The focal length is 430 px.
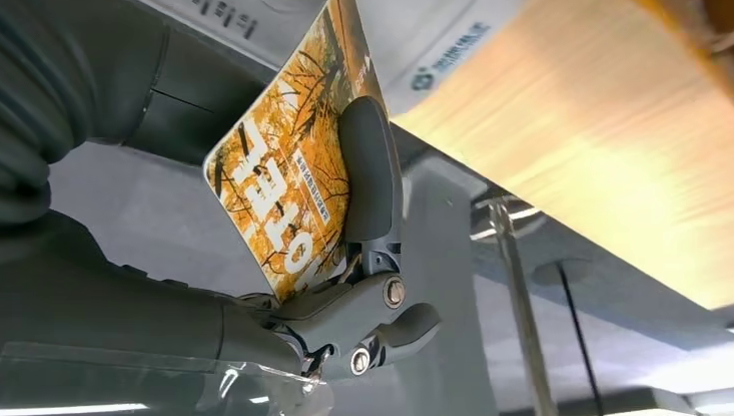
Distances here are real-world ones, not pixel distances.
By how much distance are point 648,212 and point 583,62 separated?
170 mm

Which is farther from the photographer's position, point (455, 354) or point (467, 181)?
point (467, 181)

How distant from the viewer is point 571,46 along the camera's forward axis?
20.7 centimetres

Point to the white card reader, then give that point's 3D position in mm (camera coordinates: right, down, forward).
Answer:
(408, 29), at (15, -66, 160)

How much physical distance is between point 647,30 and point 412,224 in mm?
1248

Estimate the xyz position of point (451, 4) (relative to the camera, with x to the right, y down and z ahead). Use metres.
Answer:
(0.030, -0.072, 0.154)

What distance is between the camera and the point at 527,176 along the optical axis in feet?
0.935

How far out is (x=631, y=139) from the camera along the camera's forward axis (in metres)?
0.261

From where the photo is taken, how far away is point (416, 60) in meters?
0.173

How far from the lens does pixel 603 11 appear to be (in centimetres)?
19.4

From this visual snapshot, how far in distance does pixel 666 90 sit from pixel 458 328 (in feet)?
3.776

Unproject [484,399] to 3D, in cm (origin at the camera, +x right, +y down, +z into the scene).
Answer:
(32.8, 53.9, 121.4)

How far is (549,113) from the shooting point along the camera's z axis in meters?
0.240

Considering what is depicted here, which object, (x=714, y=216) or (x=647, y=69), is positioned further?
(x=714, y=216)

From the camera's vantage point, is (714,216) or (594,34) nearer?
(594,34)

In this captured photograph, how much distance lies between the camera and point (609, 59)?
214 millimetres

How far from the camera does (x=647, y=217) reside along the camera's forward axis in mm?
333

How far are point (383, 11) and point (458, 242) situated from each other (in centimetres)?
140.2
